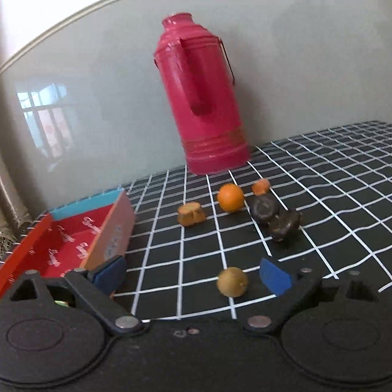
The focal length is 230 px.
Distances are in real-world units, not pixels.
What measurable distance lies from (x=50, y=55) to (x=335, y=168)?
77.5 centimetres

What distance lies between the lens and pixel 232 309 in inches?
6.44

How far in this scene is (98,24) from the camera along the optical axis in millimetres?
442

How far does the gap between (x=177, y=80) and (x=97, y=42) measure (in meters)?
0.319

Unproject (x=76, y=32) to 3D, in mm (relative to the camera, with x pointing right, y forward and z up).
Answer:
(-336, 443, 470)

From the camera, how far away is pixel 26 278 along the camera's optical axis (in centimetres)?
7.2

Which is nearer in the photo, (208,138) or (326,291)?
(326,291)

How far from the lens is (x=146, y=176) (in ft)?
1.905

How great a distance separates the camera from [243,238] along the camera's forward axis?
0.247 meters

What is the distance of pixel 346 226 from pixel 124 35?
63.3cm

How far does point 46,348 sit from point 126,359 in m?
0.023

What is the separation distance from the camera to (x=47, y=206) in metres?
0.631

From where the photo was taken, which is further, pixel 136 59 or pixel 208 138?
pixel 136 59

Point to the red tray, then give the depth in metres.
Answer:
(73, 241), 0.347 metres

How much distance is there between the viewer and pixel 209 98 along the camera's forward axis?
15.74 inches

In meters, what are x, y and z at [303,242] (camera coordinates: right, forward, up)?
(0.110, 0.208, -0.047)

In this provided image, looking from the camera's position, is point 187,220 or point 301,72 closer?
point 187,220

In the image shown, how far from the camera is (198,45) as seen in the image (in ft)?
1.176
